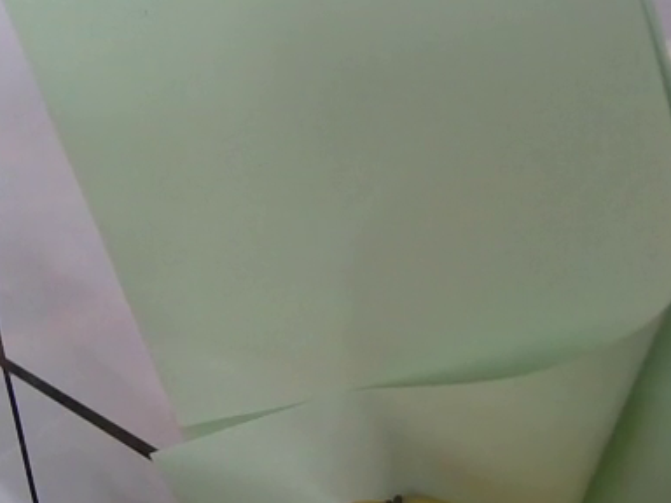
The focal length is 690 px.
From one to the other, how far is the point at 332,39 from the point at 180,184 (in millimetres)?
38

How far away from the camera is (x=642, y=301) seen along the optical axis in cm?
6.3

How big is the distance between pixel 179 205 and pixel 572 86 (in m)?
0.07

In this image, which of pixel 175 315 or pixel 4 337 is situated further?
pixel 4 337

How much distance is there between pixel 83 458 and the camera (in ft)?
0.54

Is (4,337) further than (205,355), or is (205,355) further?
(4,337)

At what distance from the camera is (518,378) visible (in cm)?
7.4

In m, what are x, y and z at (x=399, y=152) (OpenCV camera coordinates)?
(0.007, -0.011, 0.078)

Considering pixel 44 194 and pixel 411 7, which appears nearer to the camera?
pixel 411 7

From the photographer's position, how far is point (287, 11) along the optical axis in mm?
84

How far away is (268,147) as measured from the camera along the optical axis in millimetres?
93

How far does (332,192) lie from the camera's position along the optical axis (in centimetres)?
8.7

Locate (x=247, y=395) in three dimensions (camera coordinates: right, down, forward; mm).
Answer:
(-14, 23, 110)

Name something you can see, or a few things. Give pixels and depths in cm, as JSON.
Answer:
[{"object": "sheet", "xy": [348, 117], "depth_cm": 8.2}]

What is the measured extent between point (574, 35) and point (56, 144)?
10.1 cm

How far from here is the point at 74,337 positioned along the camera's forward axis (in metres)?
0.15

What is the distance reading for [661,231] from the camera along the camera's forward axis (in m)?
0.06

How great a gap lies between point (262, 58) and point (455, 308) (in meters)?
0.04
